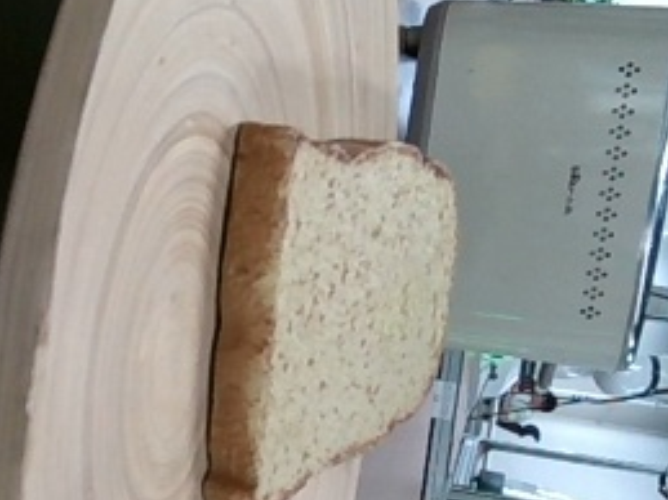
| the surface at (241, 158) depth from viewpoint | 28.3 cm. |
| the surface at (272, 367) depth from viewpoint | 28.9 cm. |
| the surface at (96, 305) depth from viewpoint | 19.8 cm. |
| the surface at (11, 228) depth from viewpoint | 11.7 cm. |
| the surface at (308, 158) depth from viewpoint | 28.7 cm. |
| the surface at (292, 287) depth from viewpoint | 29.4 cm. |
